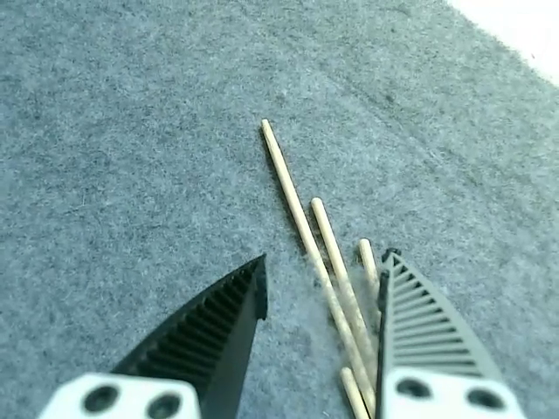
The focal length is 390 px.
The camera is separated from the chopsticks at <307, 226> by 8 inches.
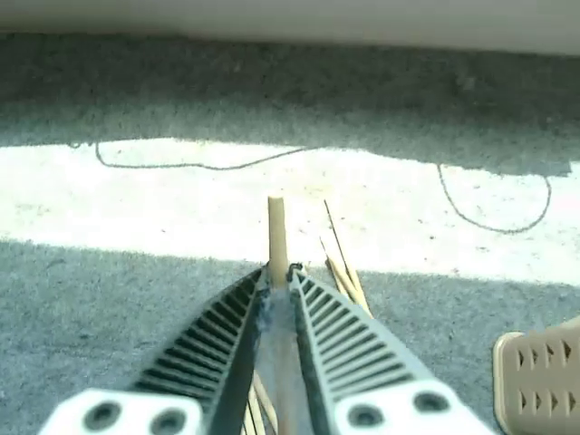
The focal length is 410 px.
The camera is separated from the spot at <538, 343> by 10 inches.
